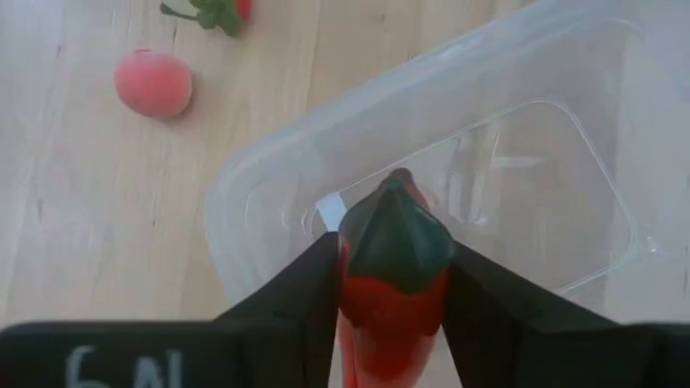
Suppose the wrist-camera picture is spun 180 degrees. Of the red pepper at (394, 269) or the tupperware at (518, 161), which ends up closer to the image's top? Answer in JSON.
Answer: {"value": "the red pepper"}
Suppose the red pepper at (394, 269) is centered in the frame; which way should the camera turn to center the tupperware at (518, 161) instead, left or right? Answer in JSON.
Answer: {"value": "right"}
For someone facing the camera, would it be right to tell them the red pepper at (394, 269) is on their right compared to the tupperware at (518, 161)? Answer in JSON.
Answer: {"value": "yes"}
